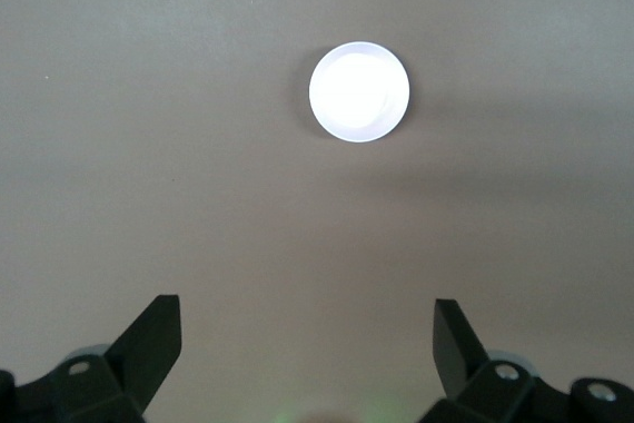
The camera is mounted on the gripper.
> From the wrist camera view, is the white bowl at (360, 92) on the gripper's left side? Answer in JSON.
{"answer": false}
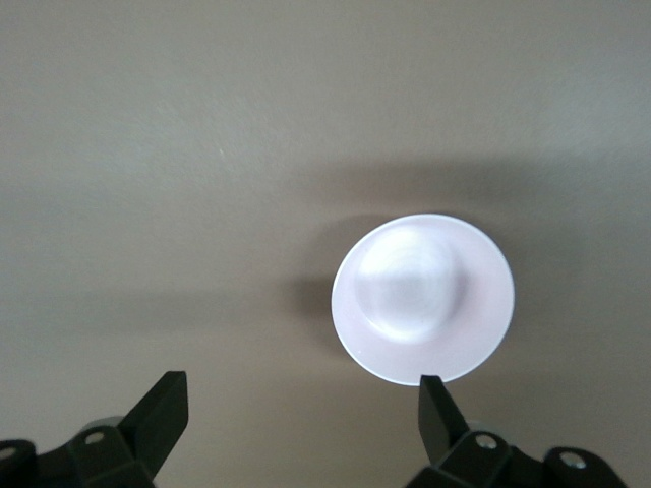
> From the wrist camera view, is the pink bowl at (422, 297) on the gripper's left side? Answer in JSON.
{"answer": false}
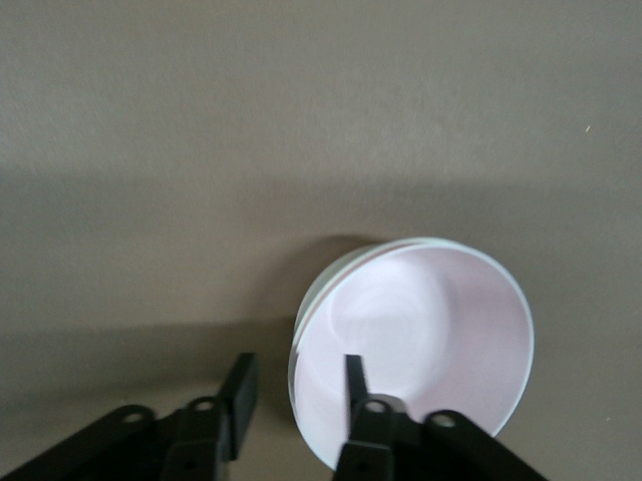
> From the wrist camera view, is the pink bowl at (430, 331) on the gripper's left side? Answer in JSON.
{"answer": false}
